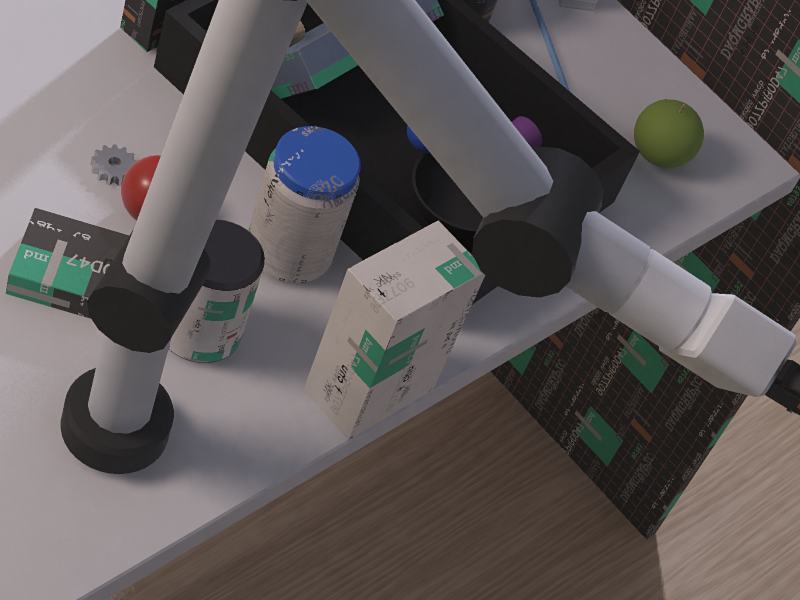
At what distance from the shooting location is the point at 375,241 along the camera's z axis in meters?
1.773

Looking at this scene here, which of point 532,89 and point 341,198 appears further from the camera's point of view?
point 532,89

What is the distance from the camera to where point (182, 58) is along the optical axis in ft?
6.043

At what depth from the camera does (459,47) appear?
194.8cm

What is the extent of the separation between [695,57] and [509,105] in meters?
0.504

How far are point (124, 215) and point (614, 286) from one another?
624mm

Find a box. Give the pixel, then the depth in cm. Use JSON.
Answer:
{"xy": [392, 328], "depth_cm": 155.3}

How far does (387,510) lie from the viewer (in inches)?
108.18

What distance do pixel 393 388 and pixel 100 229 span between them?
0.291 meters

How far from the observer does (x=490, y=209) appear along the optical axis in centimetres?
126.2

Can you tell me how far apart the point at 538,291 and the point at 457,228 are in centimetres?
51.5

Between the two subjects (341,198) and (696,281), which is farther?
(341,198)

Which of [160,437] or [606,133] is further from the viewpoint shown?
[606,133]

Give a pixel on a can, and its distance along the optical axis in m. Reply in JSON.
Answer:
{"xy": [221, 296], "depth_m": 1.609}

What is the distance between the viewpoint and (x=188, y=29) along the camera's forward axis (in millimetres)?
1816

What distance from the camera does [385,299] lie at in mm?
1555

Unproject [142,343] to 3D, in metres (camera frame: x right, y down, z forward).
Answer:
(-0.190, 0.032, 1.464)

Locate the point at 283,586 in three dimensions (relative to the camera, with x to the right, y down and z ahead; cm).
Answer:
(-15.5, 38.0, 263.3)

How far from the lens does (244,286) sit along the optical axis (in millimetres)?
1610
